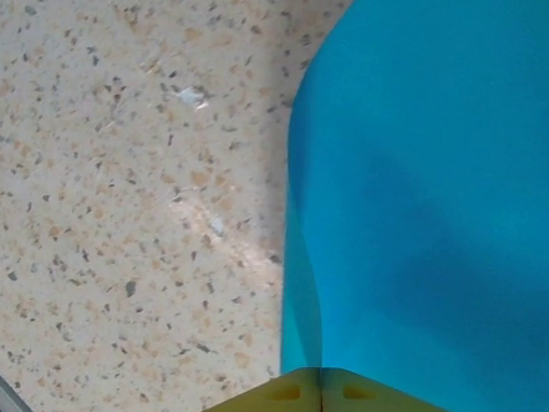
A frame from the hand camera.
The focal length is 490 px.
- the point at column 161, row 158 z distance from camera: 14.0 cm
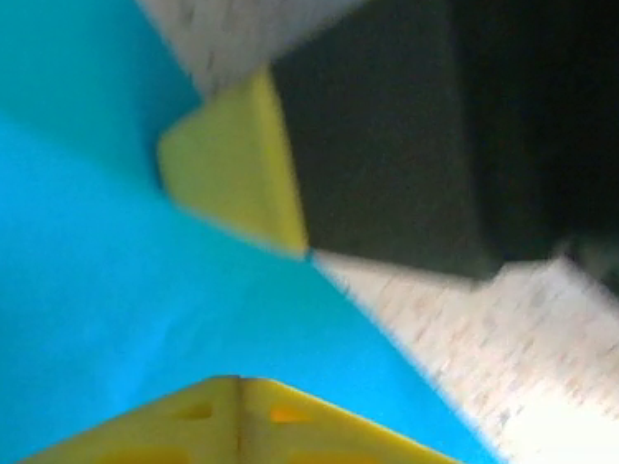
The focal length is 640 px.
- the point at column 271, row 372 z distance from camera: 16.2 cm
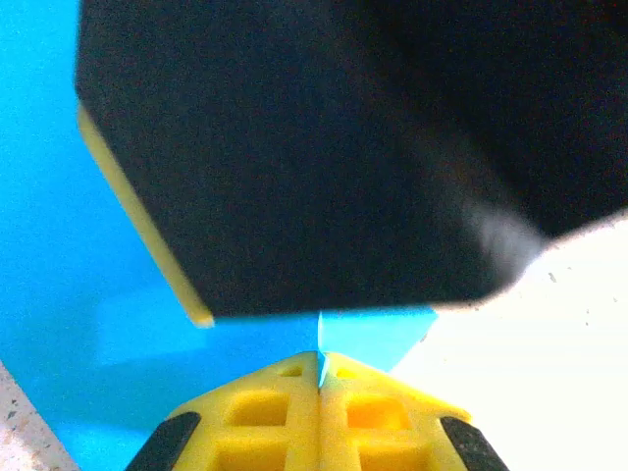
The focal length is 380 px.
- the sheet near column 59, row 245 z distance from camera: 11.7 cm
